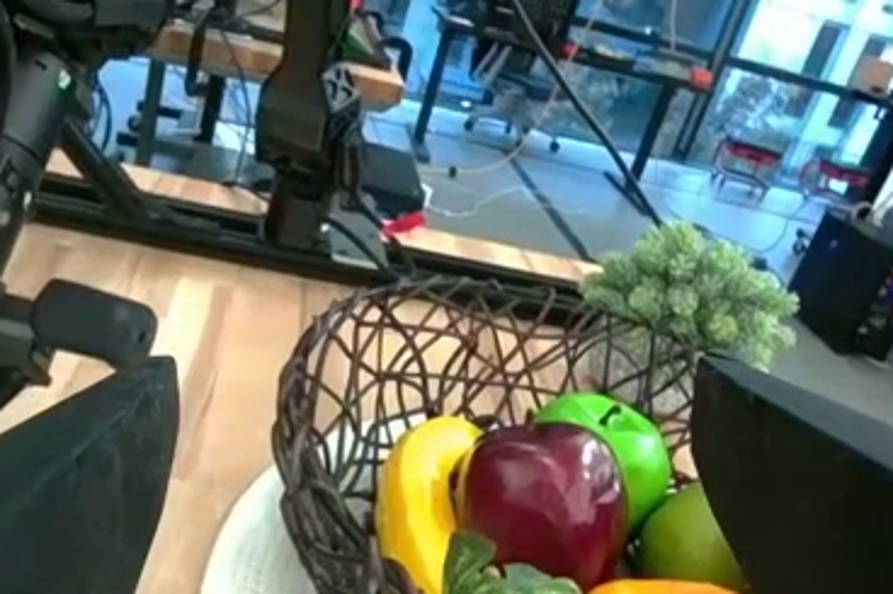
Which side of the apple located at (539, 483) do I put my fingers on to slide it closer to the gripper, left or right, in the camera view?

right

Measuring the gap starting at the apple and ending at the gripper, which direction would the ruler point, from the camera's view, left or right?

left

